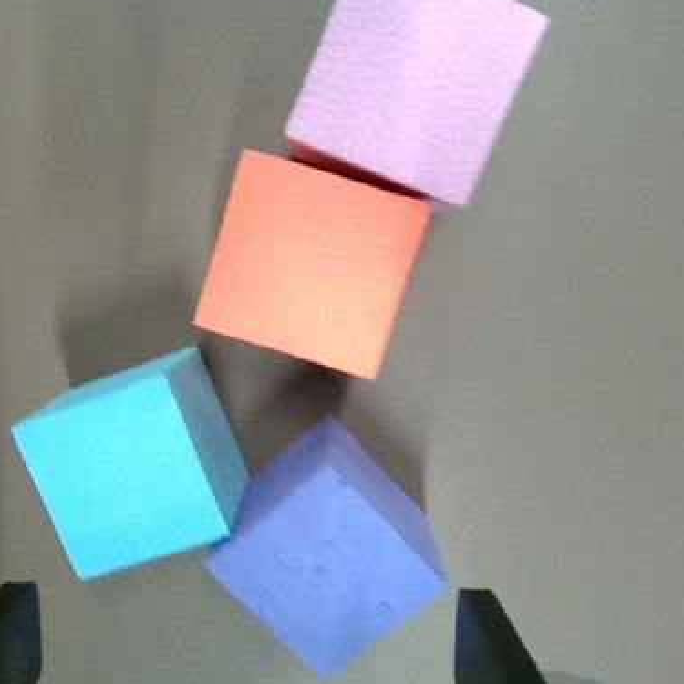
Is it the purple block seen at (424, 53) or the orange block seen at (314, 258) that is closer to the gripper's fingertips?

the orange block

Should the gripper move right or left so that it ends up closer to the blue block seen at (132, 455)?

left

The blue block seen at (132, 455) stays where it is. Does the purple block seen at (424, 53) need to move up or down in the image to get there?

down

